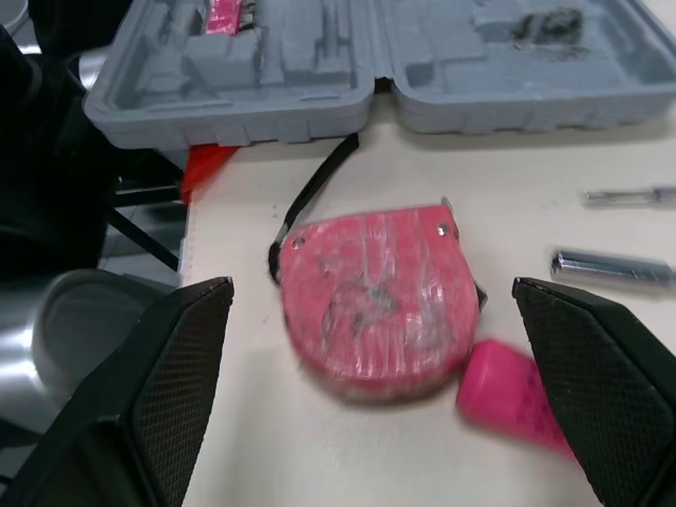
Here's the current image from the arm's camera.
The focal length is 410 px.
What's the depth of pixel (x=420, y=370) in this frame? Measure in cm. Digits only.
10.8

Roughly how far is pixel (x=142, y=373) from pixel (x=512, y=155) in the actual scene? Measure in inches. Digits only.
5.9

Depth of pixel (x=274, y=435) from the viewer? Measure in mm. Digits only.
113

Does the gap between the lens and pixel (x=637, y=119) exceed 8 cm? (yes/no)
yes

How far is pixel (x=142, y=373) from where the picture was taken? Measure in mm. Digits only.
62

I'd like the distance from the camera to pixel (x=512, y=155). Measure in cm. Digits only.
16.0

